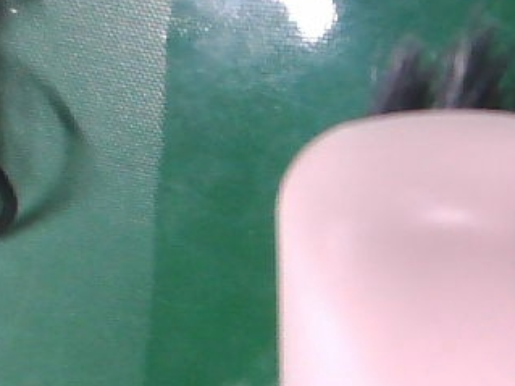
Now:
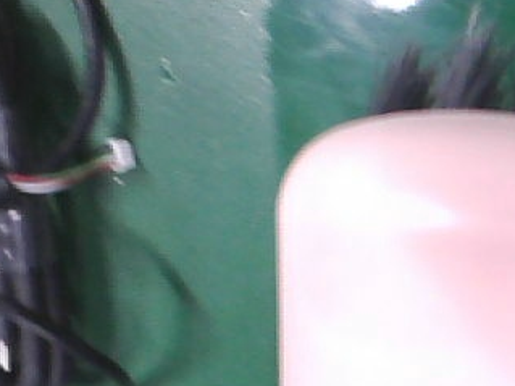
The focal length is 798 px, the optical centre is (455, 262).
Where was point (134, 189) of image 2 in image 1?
[27, 19]
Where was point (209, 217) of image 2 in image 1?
[98, 47]
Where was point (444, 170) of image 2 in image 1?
moved
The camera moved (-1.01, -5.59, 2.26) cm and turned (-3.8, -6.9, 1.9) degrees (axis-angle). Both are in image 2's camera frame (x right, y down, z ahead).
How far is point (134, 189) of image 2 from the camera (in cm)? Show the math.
In image 1: (27, 19)
Lens distortion: small
Without the rotation = (27, 19) rotated by (3.8, 6.9, -1.9) degrees = (128, -12)
Disparity in y = -12 - 189 = -201 px
Pixels from centre = -12 - 262 = -274 px
Depth = (focal length * move down - pixels from centre * move ahead) / disparity = (798 * (-5.59) - (-274) * 2.26) / (-201) = (-4460.82 - (-619.24)) / (-201) = -3841.58 / (-201) = 19.1 cm
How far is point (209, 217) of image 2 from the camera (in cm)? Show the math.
In image 1: (98, 47)
Lens distortion: small
Without the rotation = (98, 47) rotated by (3.8, 6.9, -1.9) degrees = (195, 11)
Disparity in y = 11 - 217 = -206 px
Pixels from centre = 11 - 262 = -251 px
Depth = (focal length * move down - pixels from centre * move ahead) / disparity = (798 * (-5.59) - (-251) * 2.26) / (-206) = (-4460.82 - (-567.26)) / (-206) = -3893.56 / (-206) = 18.9 cm
